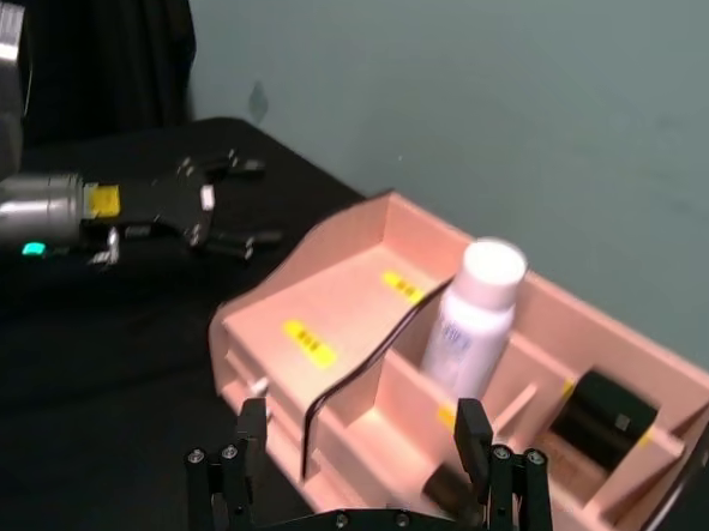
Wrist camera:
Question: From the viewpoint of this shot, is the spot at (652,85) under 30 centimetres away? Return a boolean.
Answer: false

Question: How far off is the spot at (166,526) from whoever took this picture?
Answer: 30.8 centimetres

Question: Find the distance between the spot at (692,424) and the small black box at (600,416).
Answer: 7.7 centimetres

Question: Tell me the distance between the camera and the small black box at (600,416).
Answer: 24.5 centimetres

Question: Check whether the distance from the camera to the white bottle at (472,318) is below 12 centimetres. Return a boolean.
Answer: false

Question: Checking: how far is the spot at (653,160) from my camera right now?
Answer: 40.4 centimetres

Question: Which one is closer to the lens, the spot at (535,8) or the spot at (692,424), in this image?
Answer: the spot at (692,424)

